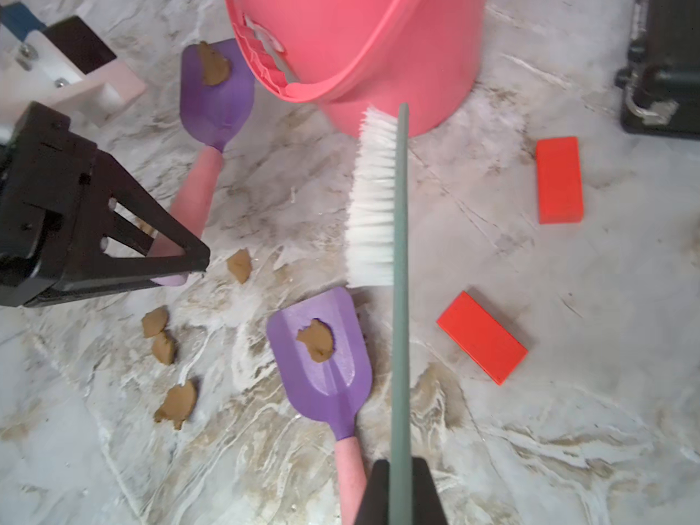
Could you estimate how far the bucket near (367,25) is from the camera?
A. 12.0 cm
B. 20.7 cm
B. 20.7 cm

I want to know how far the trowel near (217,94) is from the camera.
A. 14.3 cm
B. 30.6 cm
B. 30.6 cm

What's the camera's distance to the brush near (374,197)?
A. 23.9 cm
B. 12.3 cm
B. 12.3 cm

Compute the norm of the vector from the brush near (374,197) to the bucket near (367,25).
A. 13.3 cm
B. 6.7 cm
A. 13.3 cm

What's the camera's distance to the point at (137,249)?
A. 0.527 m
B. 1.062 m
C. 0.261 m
C. 0.261 m

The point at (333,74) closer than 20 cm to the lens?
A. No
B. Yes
A. No

